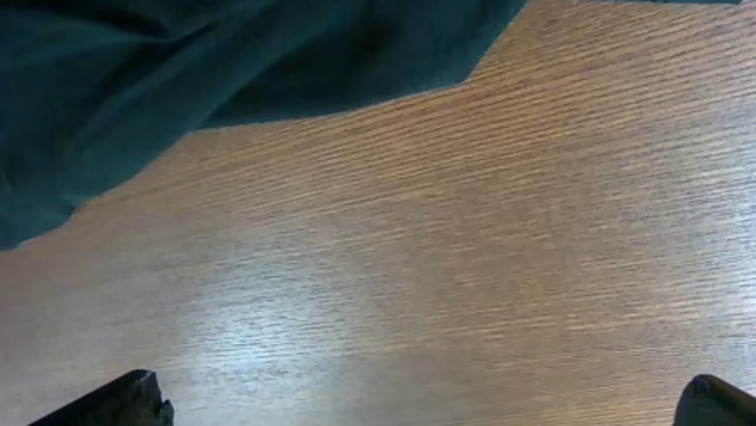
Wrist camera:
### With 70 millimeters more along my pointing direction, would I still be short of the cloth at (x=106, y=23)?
Yes

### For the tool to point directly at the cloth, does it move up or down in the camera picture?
up

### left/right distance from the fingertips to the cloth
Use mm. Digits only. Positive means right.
-123

